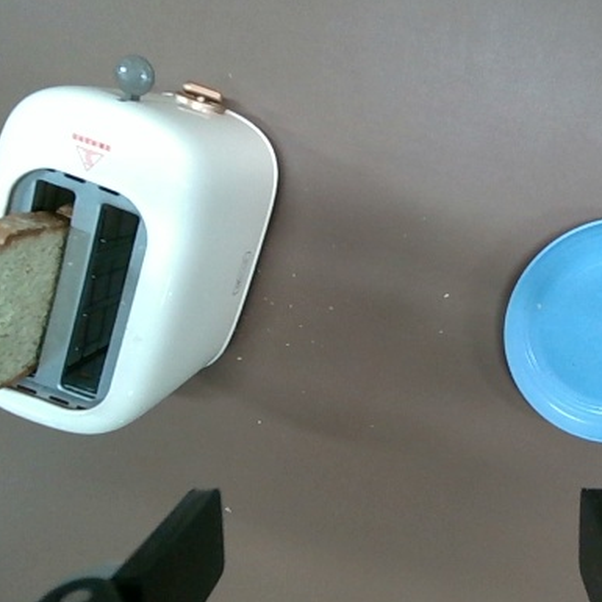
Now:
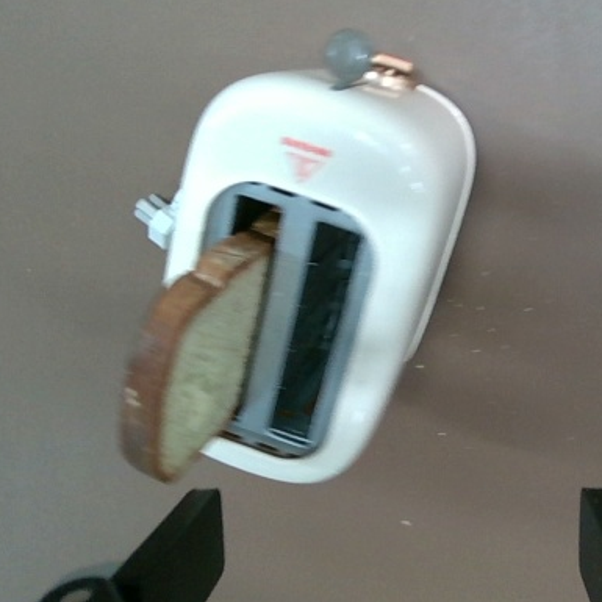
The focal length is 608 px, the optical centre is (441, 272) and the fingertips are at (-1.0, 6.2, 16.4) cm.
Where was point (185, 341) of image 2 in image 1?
out of view
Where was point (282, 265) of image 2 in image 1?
[74, 239]
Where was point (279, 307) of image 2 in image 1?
[71, 275]
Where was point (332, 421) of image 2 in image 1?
[114, 375]
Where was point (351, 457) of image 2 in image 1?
[133, 410]
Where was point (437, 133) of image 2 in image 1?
[215, 142]
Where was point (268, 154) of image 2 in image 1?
[61, 146]
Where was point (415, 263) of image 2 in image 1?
[184, 241]
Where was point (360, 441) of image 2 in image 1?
[141, 396]
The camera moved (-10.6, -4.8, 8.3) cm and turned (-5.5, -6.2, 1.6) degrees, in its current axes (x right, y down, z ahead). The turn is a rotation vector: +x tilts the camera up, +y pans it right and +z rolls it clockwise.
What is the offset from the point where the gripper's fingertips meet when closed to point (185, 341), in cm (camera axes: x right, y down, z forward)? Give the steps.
Same point in image 1: out of view, so can't triangulate
Estimated depth ≈ 24.7 cm
Right of the camera = (x - centre x) * depth / focal length = (185 - 441) * 24.7 / 608 = -10.4 cm
Down from the camera = (y - centre y) * depth / focal length = (341 - 272) * 24.7 / 608 = 2.8 cm
Offset = (right, down, depth) - fingertips = (-10.4, 2.8, 24.7) - (-1.0, 6.2, 16.4) = (-9.4, -3.4, 8.3) cm
Is that point where the fingertips would close? no
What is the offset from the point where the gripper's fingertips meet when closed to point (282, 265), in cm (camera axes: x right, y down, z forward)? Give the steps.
Same point in image 1: (74, 239)
Lens distortion: small
Without the rotation = (74, 239) rotated by (5.5, 6.2, -1.6) degrees = (154, 192)
Parallax in x = 154 - 282 = -128 px
Pixels from centre = 154 - 441 = -287 px
Depth = (focal length * move right - pixels from centre * move ahead) / parallax = (608 * (-10.6) - (-287) * 8.3) / (-128) = (-6444.8 - (-2382.1)) / (-128) = -4062.7 / (-128) = 31.7 cm
Right of the camera = (x - centre x) * depth / focal length = (282 - 441) * 31.7 / 608 = -8.3 cm
Down from the camera = (y - centre y) * depth / focal length = (265 - 272) * 31.7 / 608 = -0.4 cm
Offset = (right, down, depth) - fingertips = (-8.3, -0.4, 31.7) - (-1.0, 6.2, 16.4) = (-7.3, -6.6, 15.3) cm
Is that point where the fingertips would close? no
